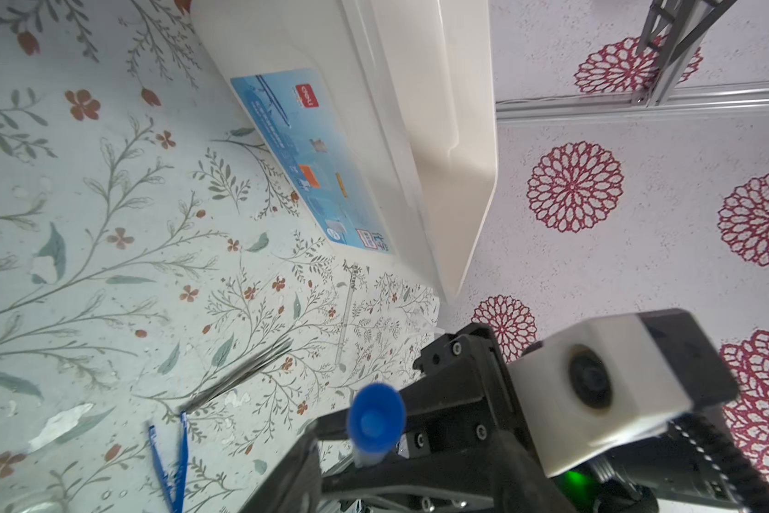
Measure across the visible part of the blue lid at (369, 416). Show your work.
Actual span ≈ 1.5 cm
Edge pixels: (348, 412), (404, 424)
Span in pixels = √((404 - 348)² + (424 - 412)²) = 57 px
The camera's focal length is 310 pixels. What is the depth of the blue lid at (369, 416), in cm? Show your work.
Depth = focal length × actual span / span in pixels = 310 × 1.5 / 57 = 8.2 cm
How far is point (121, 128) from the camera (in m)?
0.21
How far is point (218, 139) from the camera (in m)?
0.27
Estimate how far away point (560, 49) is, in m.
0.60
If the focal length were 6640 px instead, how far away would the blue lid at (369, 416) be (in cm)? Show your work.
Depth = focal length × actual span / span in pixels = 6640 × 1.5 / 57 = 174.7 cm
